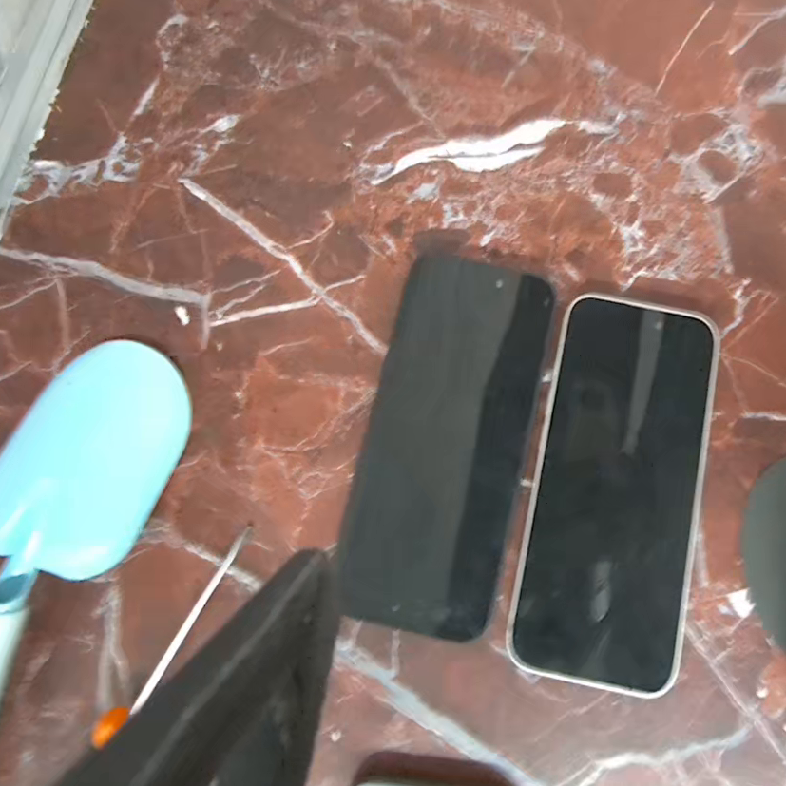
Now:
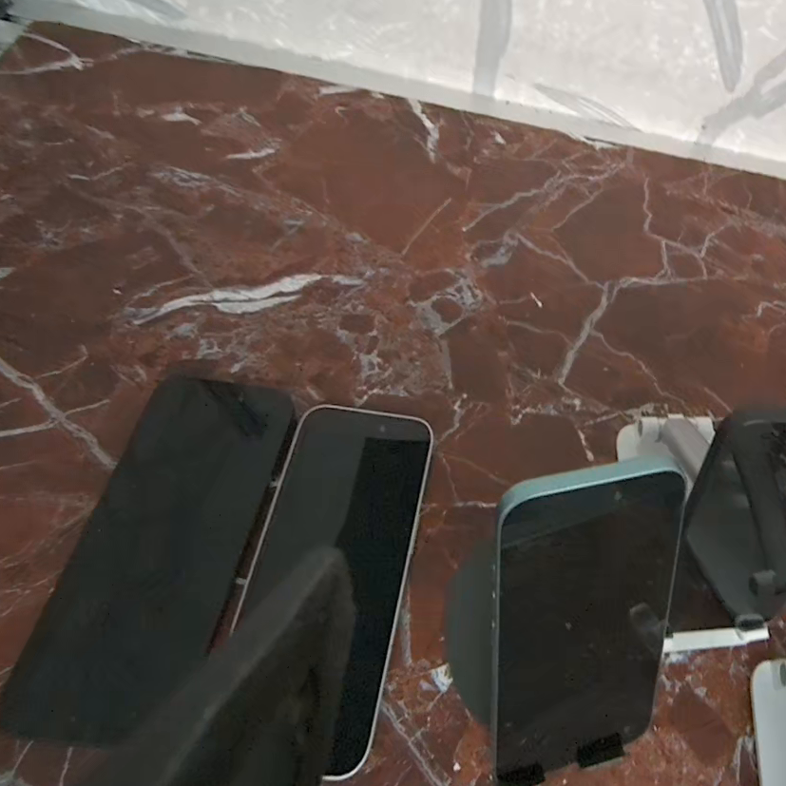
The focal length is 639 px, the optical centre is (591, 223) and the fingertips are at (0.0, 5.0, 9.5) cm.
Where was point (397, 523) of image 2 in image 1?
[686, 434]
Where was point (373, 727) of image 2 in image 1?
[678, 648]
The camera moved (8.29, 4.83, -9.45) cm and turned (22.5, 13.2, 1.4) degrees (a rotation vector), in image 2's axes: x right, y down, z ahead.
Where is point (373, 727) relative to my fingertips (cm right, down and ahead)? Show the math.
Same point in image 1: (678, 648)
Lens distortion: small
Corrected for the turn = (678, 648) rotated by (-22.5, -13.2, -1.4) degrees = (553, 1164)
Parallax in y = 1164 − 727 = 437 px
Pixels from centre = 1164 − 223 = 941 px
Depth = (focal length × move down − pixels from centre × move ahead) / parallax = (639 × 4.83 − 941 × (-9.45)) / 437 = (3086.37 − (-8892.45)) / 437 = 11978.82 / 437 = 27.4 cm
Right of the camera ≈ -9.4 cm
Down from the camera ≈ 20.3 cm
From the fingertips = (right, down, depth) − fingertips = (-9.4, 20.3, 27.4) − (0.0, 5.0, 9.5) = (-9.4, 15.3, 17.9) cm
If I closed now, would that point be between the fingertips? no
